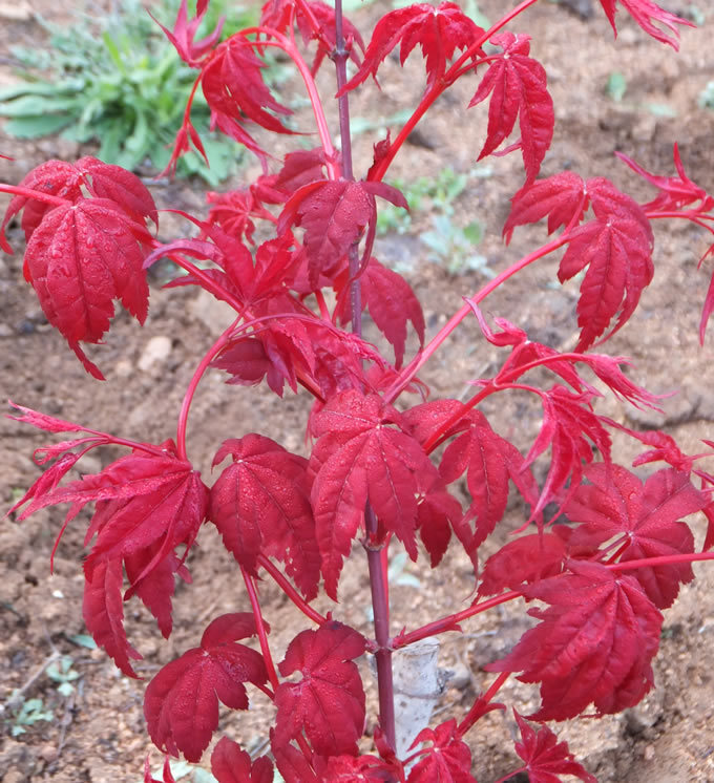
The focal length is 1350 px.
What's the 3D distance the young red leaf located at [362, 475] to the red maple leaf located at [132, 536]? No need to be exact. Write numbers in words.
Three inches
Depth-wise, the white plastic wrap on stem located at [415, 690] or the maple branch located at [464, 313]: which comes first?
The maple branch
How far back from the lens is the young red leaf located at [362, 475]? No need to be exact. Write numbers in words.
Seventeen inches
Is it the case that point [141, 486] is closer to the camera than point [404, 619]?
Yes
